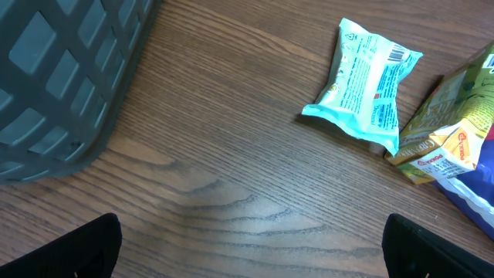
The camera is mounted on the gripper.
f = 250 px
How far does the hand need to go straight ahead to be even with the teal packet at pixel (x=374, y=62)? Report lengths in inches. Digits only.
6.7
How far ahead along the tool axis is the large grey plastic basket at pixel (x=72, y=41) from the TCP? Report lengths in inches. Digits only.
2.3
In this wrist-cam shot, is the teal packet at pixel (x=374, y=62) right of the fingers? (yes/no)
Yes.
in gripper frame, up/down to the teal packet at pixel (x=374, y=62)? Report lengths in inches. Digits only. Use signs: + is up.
1.3
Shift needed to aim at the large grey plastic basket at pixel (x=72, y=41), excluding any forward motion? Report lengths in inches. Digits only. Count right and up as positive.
-3.3, 2.4
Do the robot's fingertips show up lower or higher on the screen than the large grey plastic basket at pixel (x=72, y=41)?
Lower.
